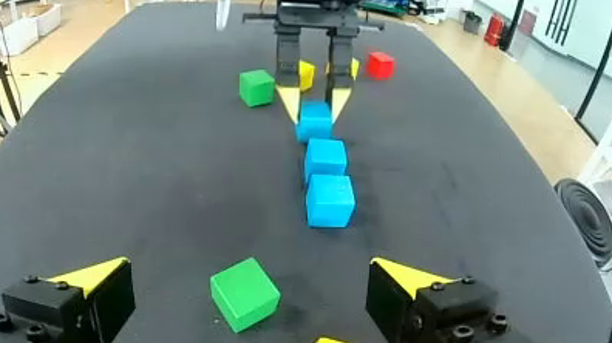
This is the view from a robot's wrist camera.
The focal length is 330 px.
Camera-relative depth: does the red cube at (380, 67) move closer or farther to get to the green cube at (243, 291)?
closer

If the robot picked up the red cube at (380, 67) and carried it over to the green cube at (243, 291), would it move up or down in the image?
down

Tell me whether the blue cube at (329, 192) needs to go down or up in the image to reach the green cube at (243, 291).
down

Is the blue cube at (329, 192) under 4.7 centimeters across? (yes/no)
yes

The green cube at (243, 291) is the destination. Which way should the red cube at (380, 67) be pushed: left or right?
left

